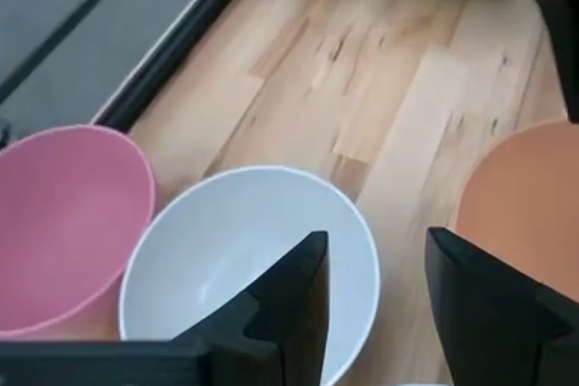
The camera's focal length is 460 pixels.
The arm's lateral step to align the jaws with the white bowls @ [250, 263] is 7 cm left.
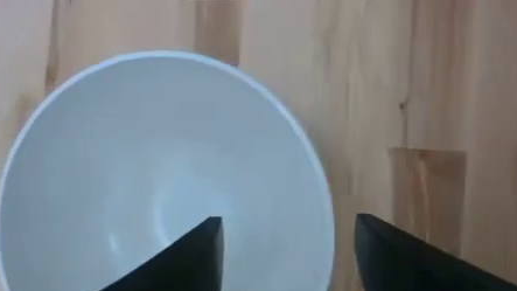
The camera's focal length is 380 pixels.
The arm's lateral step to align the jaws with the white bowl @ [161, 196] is 6 cm left.
